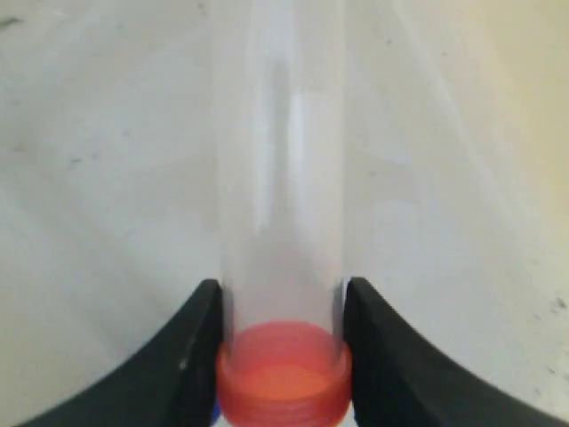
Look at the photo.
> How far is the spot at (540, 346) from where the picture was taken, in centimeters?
Depth: 15.9 centimeters.
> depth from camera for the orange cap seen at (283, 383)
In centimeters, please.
Approximately 9.1 centimeters.
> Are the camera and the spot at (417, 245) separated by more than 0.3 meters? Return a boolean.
False
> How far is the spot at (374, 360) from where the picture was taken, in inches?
About 3.4 inches.
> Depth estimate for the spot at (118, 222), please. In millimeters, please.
It's 142 millimeters away.
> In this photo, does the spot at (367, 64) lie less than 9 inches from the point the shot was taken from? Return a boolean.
True
